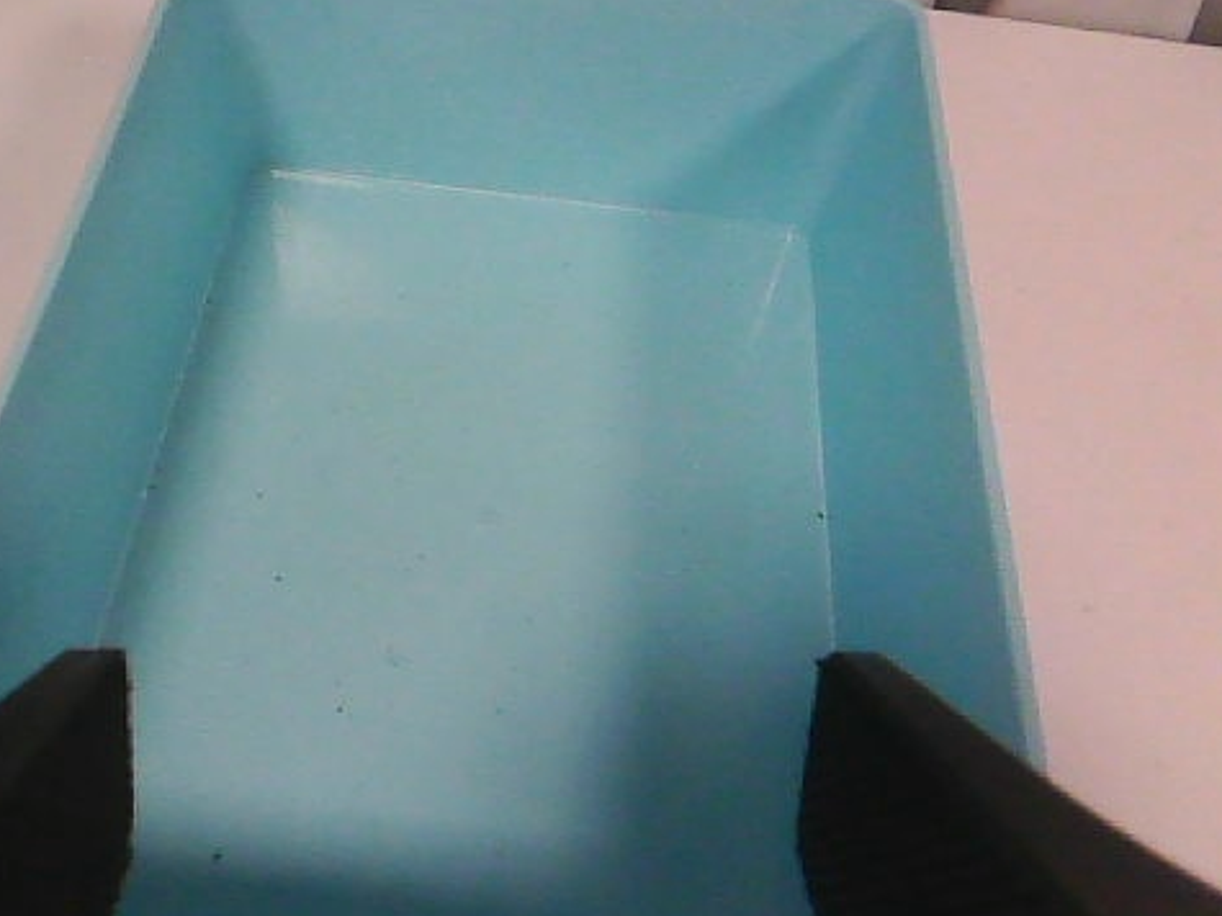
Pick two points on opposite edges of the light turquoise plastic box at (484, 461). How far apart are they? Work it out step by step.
Real size ≈ 23.2 cm
Edges: (6, 396), (1002, 532)
Size in pixels = √((1002 − 6)² + (532 − 396)²) = 1005 px
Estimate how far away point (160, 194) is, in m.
0.387
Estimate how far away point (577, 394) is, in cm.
42.7
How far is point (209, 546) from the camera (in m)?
0.385
